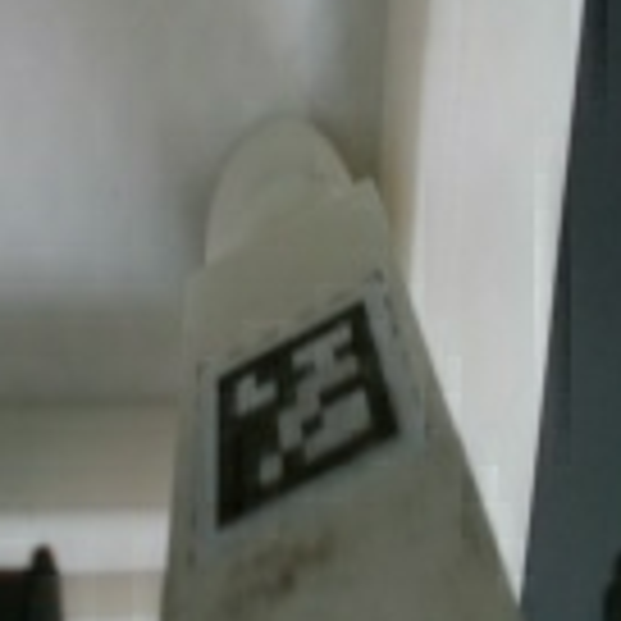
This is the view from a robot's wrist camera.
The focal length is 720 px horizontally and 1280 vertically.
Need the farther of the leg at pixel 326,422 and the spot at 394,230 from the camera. My answer is the spot at 394,230.
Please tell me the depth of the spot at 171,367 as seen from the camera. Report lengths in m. I'd say 0.149 m.
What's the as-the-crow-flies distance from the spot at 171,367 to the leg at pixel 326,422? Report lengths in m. ~0.071 m
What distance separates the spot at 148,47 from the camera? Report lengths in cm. Estimated at 13.6 cm.
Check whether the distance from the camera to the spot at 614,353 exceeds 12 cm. yes
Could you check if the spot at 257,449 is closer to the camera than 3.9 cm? no
